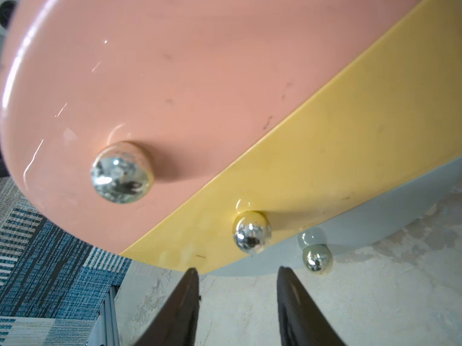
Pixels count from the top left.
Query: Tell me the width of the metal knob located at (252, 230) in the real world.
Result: Maybe 1.9 centimetres.
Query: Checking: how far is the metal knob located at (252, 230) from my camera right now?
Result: That's 9.7 centimetres.
